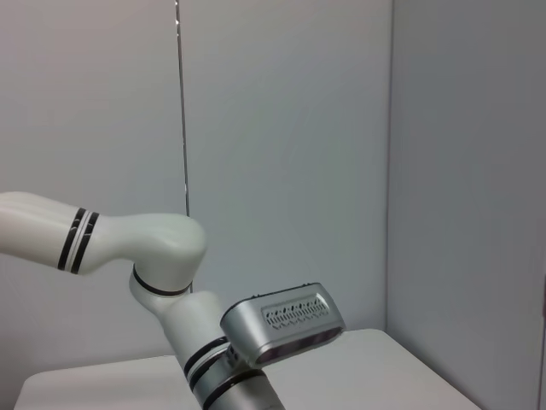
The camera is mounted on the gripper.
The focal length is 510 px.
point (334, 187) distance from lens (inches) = 35.2
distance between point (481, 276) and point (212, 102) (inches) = 18.3
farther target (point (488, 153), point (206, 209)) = point (206, 209)
